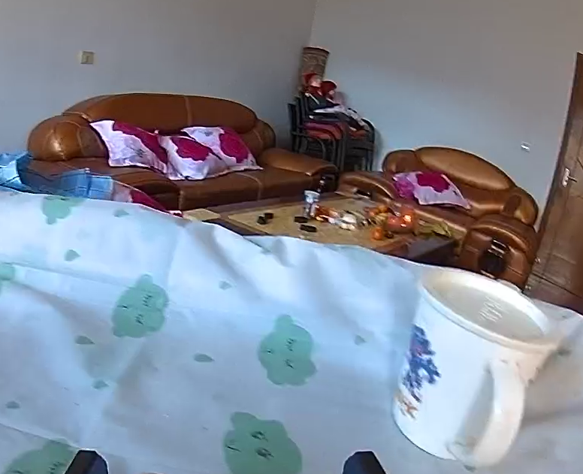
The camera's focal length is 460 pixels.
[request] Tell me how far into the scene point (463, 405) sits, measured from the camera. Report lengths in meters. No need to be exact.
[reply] 0.24 m
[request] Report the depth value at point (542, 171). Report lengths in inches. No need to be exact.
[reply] 142 in
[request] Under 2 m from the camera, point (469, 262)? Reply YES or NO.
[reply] NO
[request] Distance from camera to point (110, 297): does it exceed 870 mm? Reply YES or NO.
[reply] NO
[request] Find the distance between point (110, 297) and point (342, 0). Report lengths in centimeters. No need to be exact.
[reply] 472 cm
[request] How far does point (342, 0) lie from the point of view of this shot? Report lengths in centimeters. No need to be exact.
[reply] 429 cm
